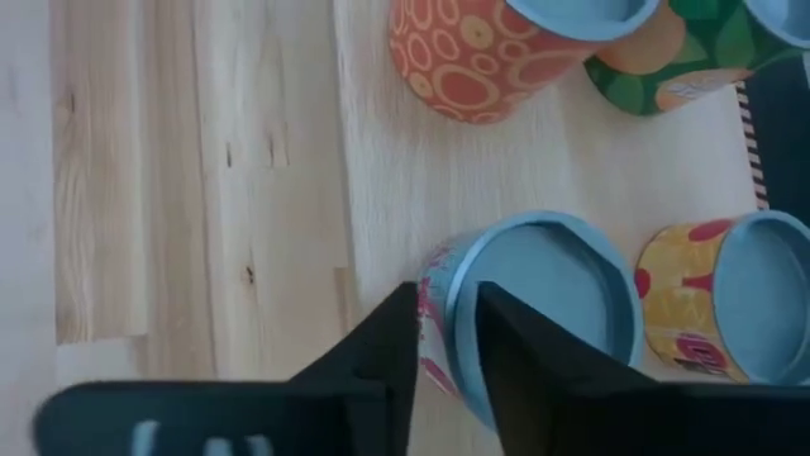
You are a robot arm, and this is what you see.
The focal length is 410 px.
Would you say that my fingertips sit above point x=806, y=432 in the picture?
yes
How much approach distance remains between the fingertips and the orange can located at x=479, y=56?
1.2 inches
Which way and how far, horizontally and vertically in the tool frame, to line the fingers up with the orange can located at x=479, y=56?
0.3 inches to the right / 2.4 inches up
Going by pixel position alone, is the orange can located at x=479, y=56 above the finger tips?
yes
